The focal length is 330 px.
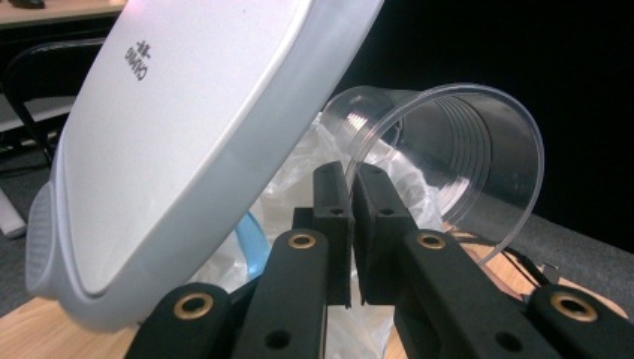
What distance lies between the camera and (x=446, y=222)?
0.637 ft

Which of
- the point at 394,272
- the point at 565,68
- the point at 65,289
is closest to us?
the point at 394,272

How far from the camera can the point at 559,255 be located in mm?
1235

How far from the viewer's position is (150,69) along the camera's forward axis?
0.13 metres

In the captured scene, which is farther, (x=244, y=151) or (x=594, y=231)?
(x=594, y=231)

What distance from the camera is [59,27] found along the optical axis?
1.24m

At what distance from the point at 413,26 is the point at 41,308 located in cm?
118.3

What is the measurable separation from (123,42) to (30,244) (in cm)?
10.5

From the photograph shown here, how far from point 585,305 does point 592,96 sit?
125.8 centimetres

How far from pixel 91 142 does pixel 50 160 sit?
0.97m

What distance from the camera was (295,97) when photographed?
83mm

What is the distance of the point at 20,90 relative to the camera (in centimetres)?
68.6

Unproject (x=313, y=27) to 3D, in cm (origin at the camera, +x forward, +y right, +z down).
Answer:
(8.0, -0.1, -3.8)

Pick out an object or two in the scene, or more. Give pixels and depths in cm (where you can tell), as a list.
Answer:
- crumpled clear bag (290,186)
- lid (186,127): 9.6 cm
- clear plastic cup (456,163)

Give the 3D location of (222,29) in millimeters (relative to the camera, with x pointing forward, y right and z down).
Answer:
(101, -30, -47)

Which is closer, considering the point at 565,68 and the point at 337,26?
the point at 337,26

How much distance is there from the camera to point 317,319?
0.05 metres

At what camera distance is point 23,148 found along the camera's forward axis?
1.70m
